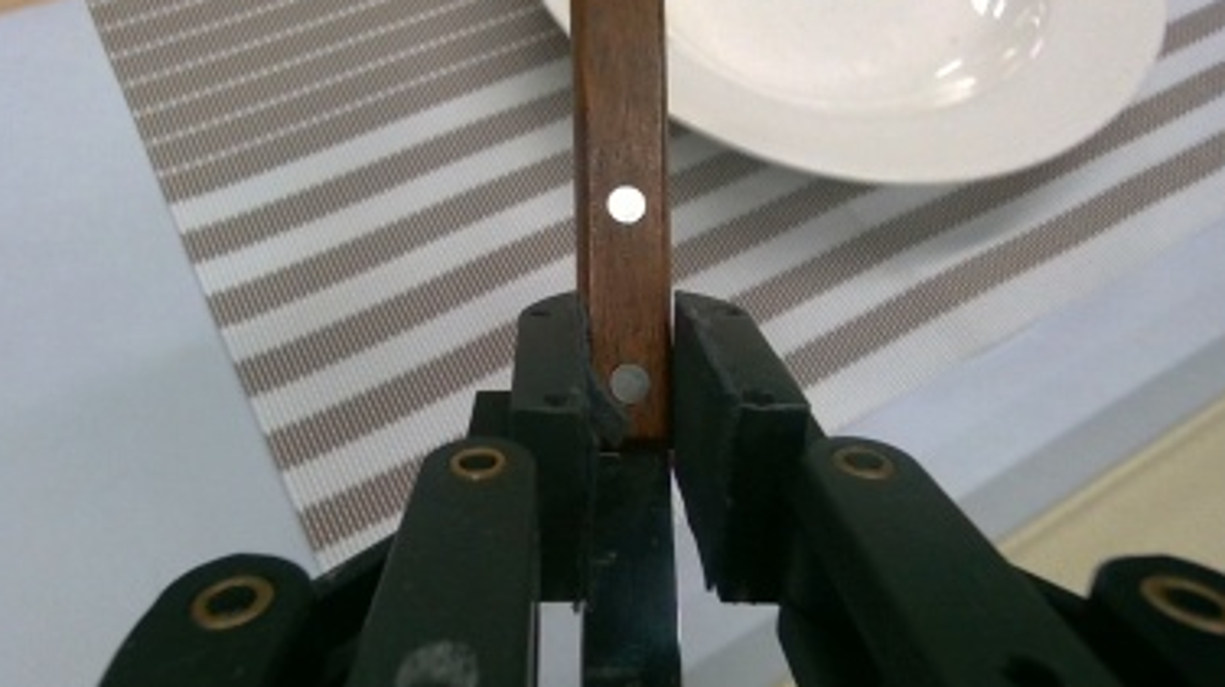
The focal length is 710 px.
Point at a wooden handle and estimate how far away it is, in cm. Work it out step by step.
Position in the image: (610, 239)
Edges: (579, 201), (667, 198)
Size in the image = sqrt((667 - 579)**2 + (201 - 198)**2) = 88 px
Actual size ~ 1.2 cm
Depth = focal length * actual size / size in the image = 710 * 1.2 / 88 = 9.7 cm
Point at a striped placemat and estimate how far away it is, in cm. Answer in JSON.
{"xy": [343, 79], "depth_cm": 23.2}
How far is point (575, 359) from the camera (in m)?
0.08
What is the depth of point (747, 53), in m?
0.24
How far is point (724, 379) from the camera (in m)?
0.08
